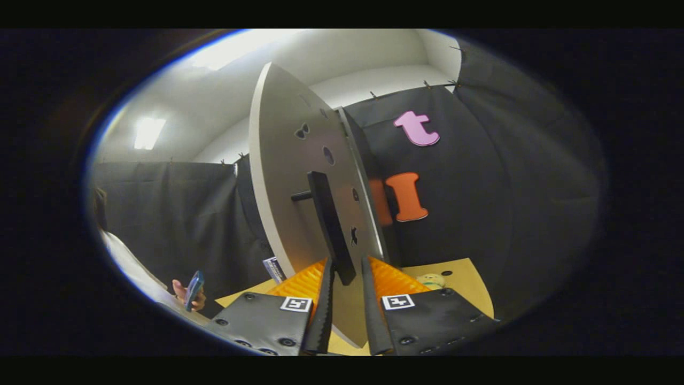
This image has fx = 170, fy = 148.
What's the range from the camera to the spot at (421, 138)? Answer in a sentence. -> The z-distance from the camera to the spot at (421, 138) is 74.2 cm.
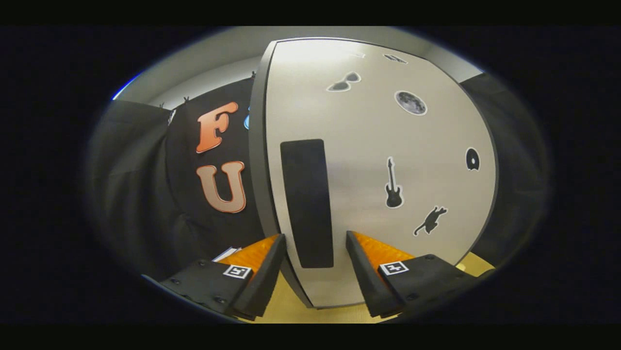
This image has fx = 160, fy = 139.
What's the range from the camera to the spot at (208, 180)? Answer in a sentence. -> The z-distance from the camera to the spot at (208, 180) is 68.2 cm.
